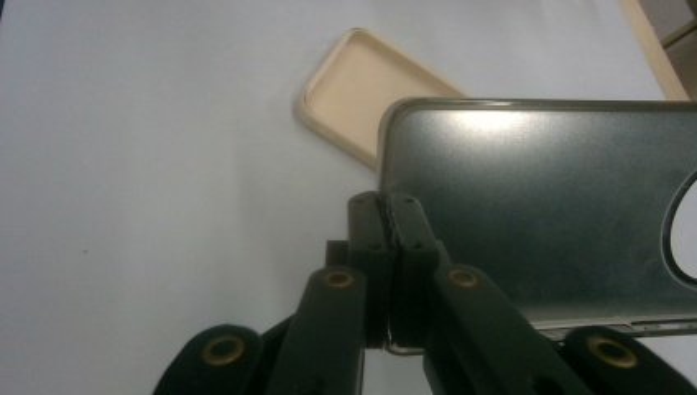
**Depth to point column 58, row 185, please.**
Approximately 0.148 metres

**Depth to point column 589, row 231, please.**
Approximately 0.098 metres

**Depth to point column 398, row 125, please.**
Approximately 0.100 metres

**Depth to point column 401, row 221, please.**
Approximately 0.084 metres

**Depth to point column 252, row 50, please.**
Approximately 0.202 metres

**Depth to point column 645, row 30, please.**
Approximately 0.428 metres

